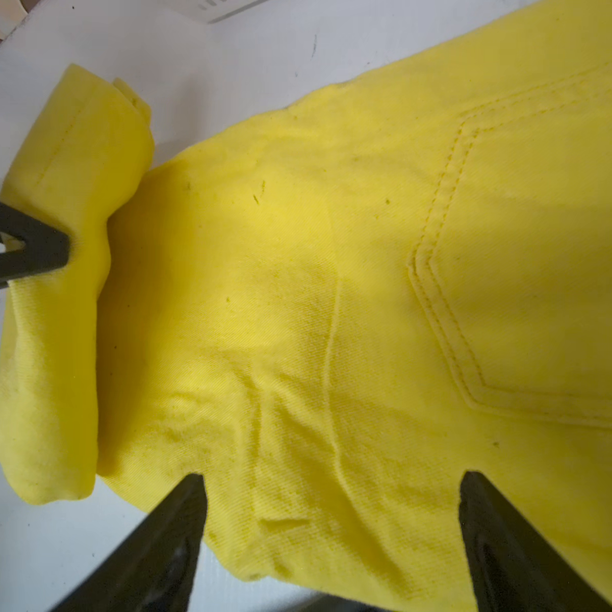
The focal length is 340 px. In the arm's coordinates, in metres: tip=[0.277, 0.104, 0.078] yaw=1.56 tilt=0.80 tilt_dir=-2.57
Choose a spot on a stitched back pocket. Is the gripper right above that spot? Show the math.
Stitched back pocket: at (599, 297)
Going straight down, the gripper lands at: (392, 454)
Gap right in the picture ≈ 0.075 m
Gap up in the picture ≈ 0.056 m
Picture right, in the arm's axes = (cos(yaw), sin(yaw)) = (cos(1.56), sin(1.56)) = (0.011, 1.000)
Picture up, in the arm's axes = (-sin(yaw), cos(yaw)) = (-1.000, 0.011)
Move = gap right · picture right + gap up · picture up = 0.075 · (0.011, 1.000) + 0.056 · (-1.000, 0.011) = (-0.055, 0.076) m
Goal = tip + move = (0.277, 0.104) + (-0.055, 0.076) = (0.222, 0.180) m
Length of the move = √((-0.055)² + 0.076²) = 0.094 m
Lined up (within 0.02 m)? 0.094 ≥ 0.02, so no
